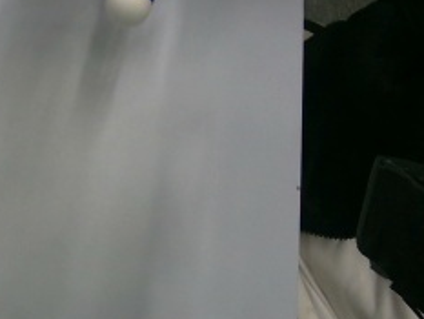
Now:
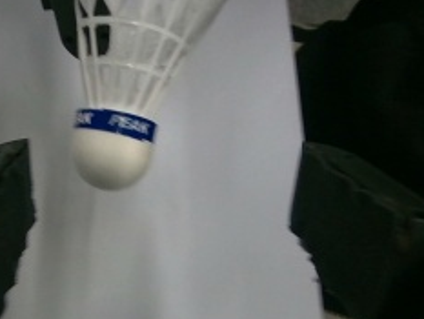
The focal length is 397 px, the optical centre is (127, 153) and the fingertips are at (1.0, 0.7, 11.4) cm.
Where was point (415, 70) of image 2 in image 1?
[394, 37]
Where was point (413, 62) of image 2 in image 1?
[393, 32]
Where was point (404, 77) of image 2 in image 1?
[384, 42]
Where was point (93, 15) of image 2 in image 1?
out of view
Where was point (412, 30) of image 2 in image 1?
[395, 10]
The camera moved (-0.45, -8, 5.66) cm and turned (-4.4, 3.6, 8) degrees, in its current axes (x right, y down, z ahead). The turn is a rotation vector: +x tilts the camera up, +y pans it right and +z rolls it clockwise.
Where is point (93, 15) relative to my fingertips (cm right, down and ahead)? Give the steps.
In image 1: out of view, so can't triangulate
Depth by eye: about 12.6 cm
Right of the camera = (x - centre x) * depth / focal length = (93 - 127) * 12.6 / 397 = -1.1 cm
Down from the camera = (y - centre y) * depth / focal length = (15 - 153) * 12.6 / 397 = -4.4 cm
Offset = (right, down, depth) - fingertips = (-1.1, -4.4, 12.6) - (1.0, 0.7, 11.4) = (-2.1, -5.1, 1.2) cm
Between the fingers? no
